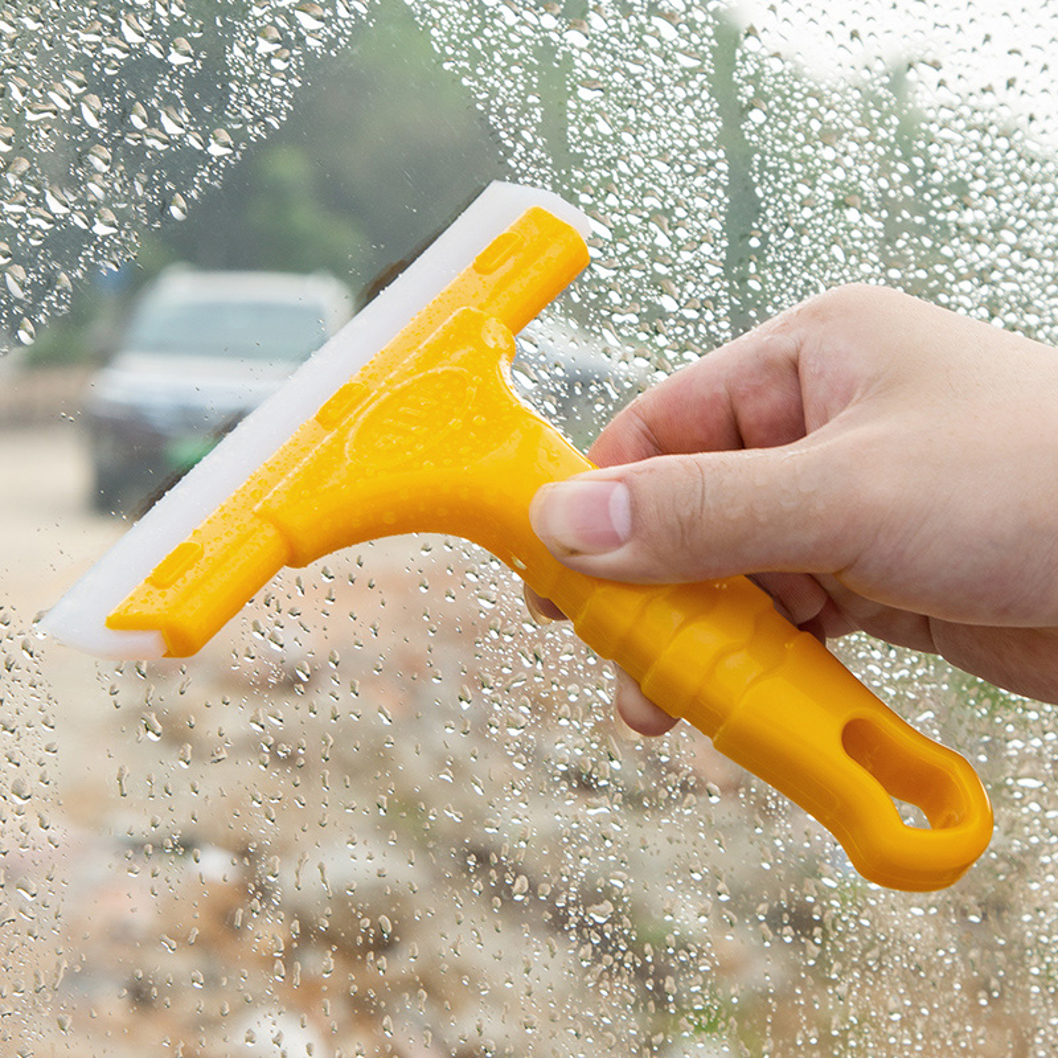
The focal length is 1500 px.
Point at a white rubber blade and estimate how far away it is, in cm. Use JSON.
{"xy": [279, 423], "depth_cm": 32.8}
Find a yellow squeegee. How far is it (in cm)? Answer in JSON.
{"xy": [479, 482], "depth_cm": 31.4}
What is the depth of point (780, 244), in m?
0.42
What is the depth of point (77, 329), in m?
0.38
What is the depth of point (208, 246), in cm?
38.9
